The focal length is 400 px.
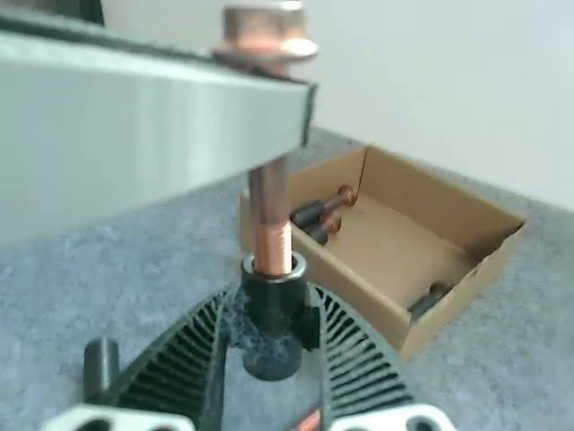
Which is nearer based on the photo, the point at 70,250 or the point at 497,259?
the point at 497,259

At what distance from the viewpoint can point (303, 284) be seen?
0.348 ft

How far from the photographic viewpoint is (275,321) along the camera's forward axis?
0.105m

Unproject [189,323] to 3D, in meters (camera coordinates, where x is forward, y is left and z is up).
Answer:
(0.100, 0.027, -0.027)

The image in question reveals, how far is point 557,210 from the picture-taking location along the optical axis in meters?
0.402

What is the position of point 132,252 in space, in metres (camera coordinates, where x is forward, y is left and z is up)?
(0.308, 0.126, -0.028)

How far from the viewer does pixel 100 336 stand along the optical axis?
0.803ft

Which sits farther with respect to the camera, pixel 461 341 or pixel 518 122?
pixel 518 122

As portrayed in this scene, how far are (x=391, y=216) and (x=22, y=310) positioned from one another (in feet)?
0.949

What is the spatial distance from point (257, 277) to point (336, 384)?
1.23 inches

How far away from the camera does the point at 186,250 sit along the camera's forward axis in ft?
1.028

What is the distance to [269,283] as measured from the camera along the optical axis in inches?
3.93

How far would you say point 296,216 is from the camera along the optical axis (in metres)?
0.331

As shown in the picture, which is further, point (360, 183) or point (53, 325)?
point (360, 183)

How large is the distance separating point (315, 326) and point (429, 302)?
180 millimetres

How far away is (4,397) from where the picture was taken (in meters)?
0.209

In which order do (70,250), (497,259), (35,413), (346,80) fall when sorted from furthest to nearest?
(346,80) > (70,250) > (497,259) > (35,413)

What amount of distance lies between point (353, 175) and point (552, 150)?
19.5 cm

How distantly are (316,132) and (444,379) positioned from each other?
13.66 inches

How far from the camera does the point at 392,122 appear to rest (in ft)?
1.538

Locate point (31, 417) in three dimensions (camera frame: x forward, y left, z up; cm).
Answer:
(20.2, 13.4, -10.2)

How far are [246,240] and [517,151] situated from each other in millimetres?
294

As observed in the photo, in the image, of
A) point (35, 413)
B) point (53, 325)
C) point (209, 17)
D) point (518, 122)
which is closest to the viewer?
point (35, 413)
